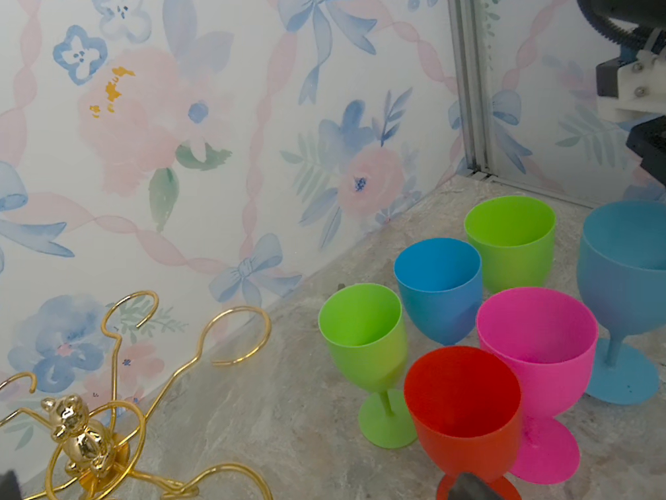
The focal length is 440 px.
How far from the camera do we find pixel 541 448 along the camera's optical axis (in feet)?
1.67

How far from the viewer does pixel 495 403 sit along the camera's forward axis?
415 millimetres

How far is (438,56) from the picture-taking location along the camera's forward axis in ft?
2.75

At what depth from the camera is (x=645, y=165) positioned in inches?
15.13

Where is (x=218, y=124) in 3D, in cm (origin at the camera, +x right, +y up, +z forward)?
(-17.2, 17.3, 63.1)

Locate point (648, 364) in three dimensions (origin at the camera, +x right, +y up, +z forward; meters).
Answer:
(0.312, -0.109, 0.548)

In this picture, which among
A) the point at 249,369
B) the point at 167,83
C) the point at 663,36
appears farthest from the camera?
the point at 249,369

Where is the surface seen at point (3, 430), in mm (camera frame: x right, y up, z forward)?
(-484, -251, 567)

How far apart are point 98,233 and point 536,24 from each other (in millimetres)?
717

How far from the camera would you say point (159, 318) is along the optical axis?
2.189ft

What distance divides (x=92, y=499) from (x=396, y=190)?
2.427 ft

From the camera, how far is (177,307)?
682 mm

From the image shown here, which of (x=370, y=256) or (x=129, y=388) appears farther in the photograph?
(x=370, y=256)

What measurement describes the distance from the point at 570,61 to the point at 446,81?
186 mm

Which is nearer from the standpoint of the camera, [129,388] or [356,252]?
[129,388]

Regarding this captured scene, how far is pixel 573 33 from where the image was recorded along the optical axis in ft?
2.38

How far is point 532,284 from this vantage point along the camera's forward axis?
1.744 ft

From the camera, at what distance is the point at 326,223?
0.81 meters

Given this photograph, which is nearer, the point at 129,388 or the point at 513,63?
the point at 129,388

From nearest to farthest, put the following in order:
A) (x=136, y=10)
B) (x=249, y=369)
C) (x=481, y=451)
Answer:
(x=481, y=451) → (x=136, y=10) → (x=249, y=369)

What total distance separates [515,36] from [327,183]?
364 millimetres

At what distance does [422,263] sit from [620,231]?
171mm

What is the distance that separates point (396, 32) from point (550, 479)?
61.6 cm
